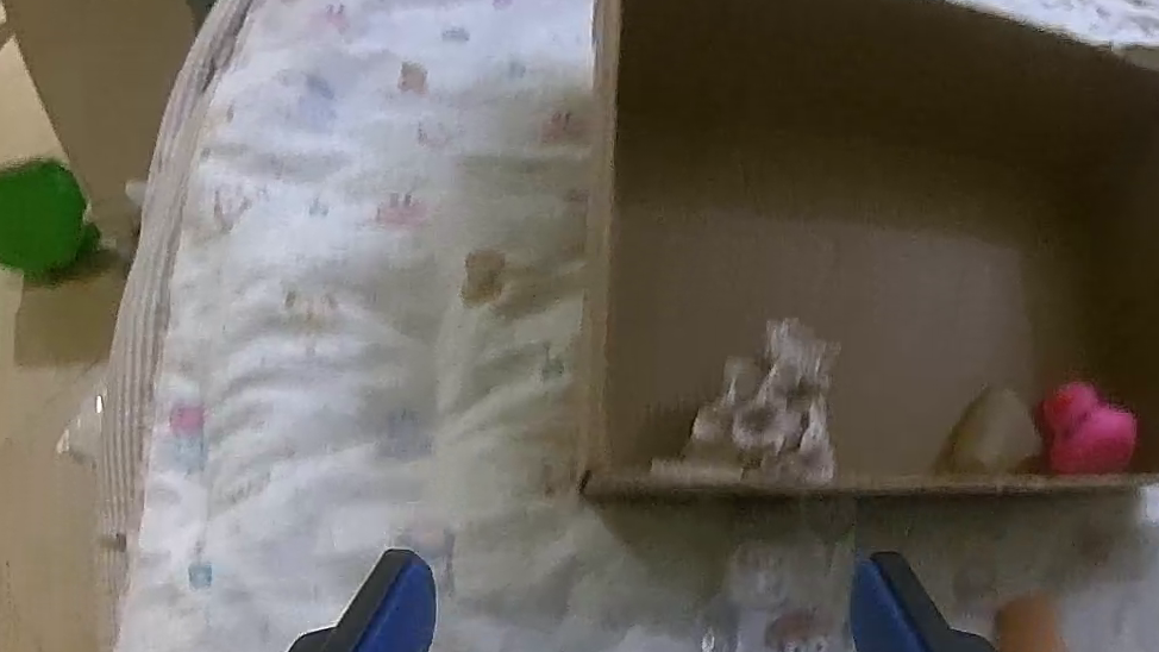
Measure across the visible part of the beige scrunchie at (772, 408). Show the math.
Physical size ~ 5.4 cm
Edges: (757, 476), (773, 321)
Size in the image = sqrt((773 - 757)**2 + (476 - 321)**2) = 156 px
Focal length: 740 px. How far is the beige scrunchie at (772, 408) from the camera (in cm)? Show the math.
Distance = focal length * physical size / size in the image = 740 * 5.4 / 156 = 25.6 cm
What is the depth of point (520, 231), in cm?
33.7
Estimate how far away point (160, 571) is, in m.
0.219
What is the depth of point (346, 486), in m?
0.253
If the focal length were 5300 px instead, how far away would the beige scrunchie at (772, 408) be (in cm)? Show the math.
Distance = focal length * physical size / size in the image = 5300 * 5.4 / 156 = 183.5 cm
